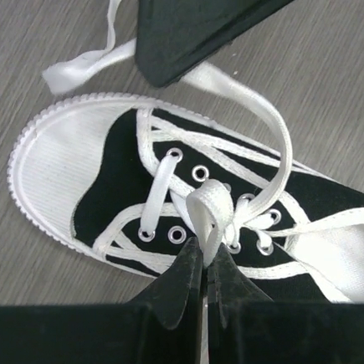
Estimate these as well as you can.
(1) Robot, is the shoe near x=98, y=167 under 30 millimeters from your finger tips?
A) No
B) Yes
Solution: A
